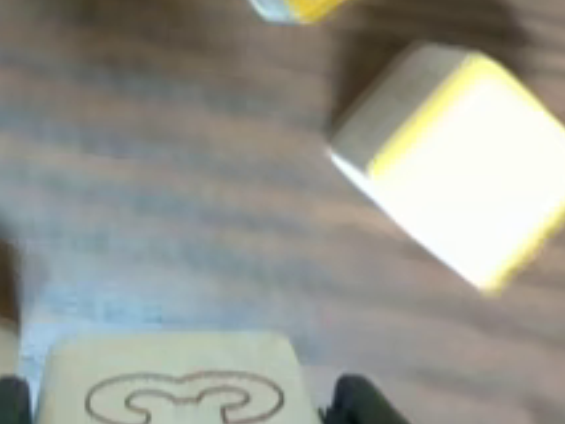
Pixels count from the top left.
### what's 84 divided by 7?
12

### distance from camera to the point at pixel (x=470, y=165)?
154 millimetres

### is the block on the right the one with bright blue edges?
its edges are yellow, not blue

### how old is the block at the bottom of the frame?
can't tell its age from a photo

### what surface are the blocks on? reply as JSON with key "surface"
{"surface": "brown wood-grain surface"}

